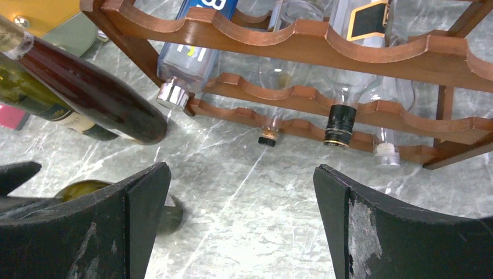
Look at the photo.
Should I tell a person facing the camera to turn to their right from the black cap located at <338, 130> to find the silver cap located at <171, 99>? Yes.
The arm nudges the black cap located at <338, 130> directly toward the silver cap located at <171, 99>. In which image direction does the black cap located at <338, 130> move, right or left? Left.
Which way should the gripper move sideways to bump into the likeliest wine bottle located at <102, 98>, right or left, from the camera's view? Left.
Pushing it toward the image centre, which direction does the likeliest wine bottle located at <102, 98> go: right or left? Right.
